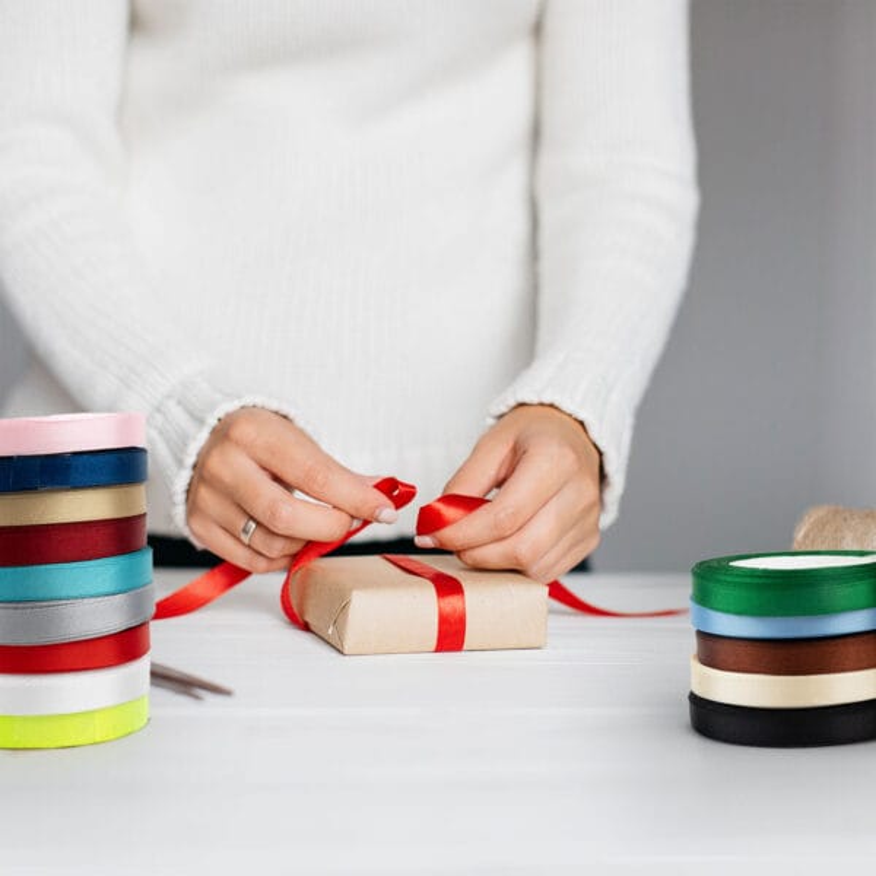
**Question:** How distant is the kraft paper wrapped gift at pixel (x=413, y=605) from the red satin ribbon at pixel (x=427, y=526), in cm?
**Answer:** 9.5

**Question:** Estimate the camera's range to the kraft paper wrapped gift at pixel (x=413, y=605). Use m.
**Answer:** 1.187

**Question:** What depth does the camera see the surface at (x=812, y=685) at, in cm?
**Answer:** 98.3

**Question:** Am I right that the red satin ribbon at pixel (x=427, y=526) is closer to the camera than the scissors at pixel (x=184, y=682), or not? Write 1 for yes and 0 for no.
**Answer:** 0

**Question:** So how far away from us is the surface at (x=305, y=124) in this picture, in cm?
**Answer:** 159.2

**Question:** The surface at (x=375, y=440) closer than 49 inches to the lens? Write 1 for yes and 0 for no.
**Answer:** 0

